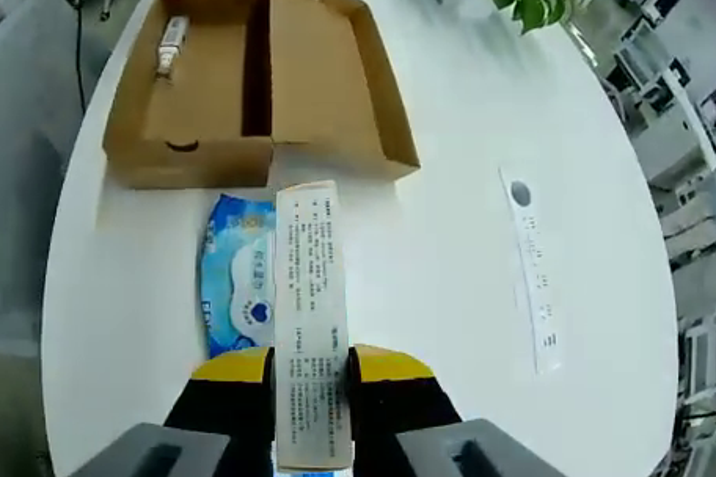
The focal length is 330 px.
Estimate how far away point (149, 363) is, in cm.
25.8
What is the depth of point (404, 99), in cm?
43.8
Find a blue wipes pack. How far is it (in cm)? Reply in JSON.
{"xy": [236, 280], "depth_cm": 26.6}
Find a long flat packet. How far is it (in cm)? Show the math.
Pixel: (313, 317)
Edges: (274, 328), (345, 326)
Size in pixels = √((345 - 274)² + (328 - 326)²) = 71 px
Physical size ≈ 2.6 cm
Distance = focal length × physical size / size in pixels = 330 × 2.6 / 71 = 12.1 cm
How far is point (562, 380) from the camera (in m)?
0.302
